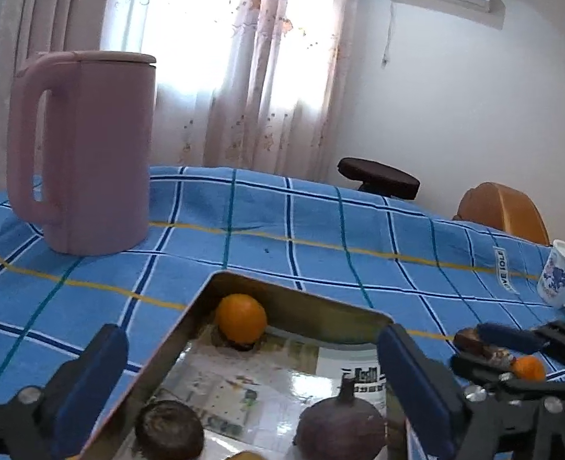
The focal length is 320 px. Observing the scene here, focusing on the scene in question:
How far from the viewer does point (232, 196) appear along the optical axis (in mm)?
429

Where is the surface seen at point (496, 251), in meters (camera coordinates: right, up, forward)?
(0.379, -0.034, 0.470)

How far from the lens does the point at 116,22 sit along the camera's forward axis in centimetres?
73.1

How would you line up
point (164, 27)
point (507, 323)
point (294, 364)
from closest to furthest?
1. point (294, 364)
2. point (507, 323)
3. point (164, 27)

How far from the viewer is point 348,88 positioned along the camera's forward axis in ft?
8.11

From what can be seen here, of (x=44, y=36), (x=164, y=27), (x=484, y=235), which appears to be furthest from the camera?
(x=164, y=27)

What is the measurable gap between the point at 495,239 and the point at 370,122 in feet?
7.27

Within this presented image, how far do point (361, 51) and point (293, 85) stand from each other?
0.97 meters

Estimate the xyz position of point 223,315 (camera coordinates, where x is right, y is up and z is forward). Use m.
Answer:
(-0.043, -0.063, 0.226)

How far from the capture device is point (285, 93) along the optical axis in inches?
69.76

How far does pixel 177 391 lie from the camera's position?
7.14 inches

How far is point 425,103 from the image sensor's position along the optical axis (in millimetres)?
2245

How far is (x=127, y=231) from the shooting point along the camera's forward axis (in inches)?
12.73

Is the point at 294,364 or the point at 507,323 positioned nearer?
the point at 294,364

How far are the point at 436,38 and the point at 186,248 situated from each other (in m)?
2.67

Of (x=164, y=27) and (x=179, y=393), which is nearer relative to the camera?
(x=179, y=393)

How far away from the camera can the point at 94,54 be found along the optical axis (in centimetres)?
22.2

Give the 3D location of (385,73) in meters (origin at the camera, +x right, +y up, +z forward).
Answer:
(0.874, 1.280, 2.308)

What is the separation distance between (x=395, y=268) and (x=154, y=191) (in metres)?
0.35

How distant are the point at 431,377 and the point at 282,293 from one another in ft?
0.56

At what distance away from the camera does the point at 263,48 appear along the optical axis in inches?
54.80

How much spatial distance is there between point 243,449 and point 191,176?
365 mm

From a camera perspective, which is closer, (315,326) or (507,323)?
(315,326)
